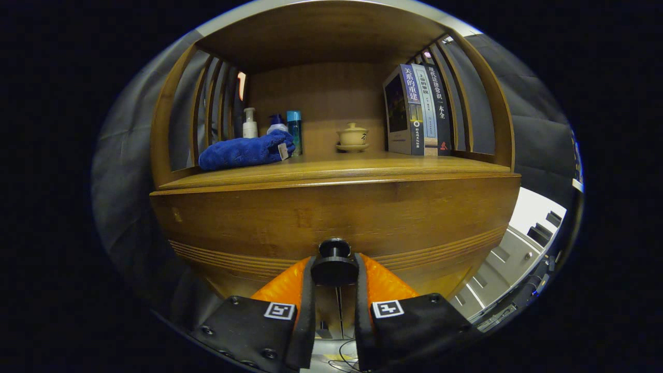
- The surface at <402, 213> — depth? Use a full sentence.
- The surface at <402, 213> sits 162 mm from the camera.
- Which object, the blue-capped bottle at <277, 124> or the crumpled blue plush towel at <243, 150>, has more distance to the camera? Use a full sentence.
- Out of the blue-capped bottle at <277, 124> and the crumpled blue plush towel at <243, 150>, the one further from the camera is the blue-capped bottle.
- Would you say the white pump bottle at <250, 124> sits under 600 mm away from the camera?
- yes
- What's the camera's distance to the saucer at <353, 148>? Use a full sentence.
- The distance between the camera and the saucer at <353, 148> comes out to 407 mm.
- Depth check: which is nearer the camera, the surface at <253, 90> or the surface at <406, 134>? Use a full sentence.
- For the surface at <253, 90> versus the surface at <406, 134>, closer to the camera is the surface at <406, 134>.
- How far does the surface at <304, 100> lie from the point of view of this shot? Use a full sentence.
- From the viewpoint of this photo, the surface at <304, 100> is 450 mm away.
